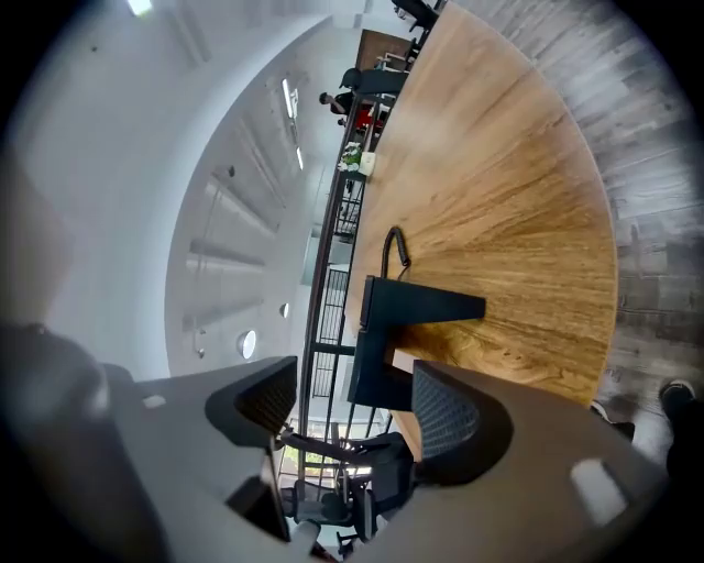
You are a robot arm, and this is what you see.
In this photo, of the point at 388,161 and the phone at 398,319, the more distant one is the point at 388,161.
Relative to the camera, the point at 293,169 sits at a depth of 202.5 inches.
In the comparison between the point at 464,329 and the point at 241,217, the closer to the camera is the point at 464,329.
